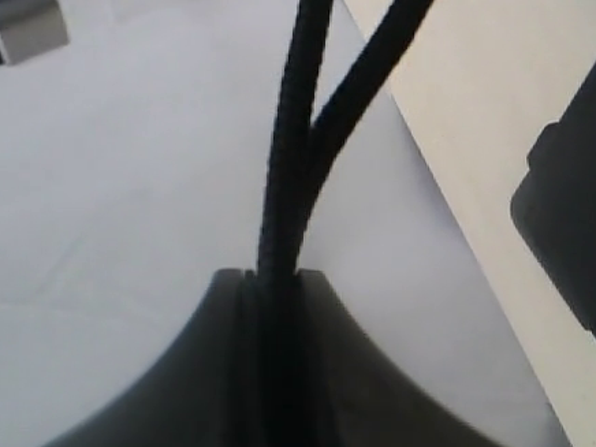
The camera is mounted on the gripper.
Prompt: Under 47 inches from the camera, point (79, 33)? Reply YES or NO.
Response: YES

Prompt: Under 10 inches from the camera, point (475, 364)? Reply YES or NO.
Response: NO

Prompt: Under 10 inches from the camera, point (550, 309)? Reply YES or NO.
Response: NO

Prompt: Under 50 inches from the camera, point (360, 230)? Reply YES or NO.
Response: YES

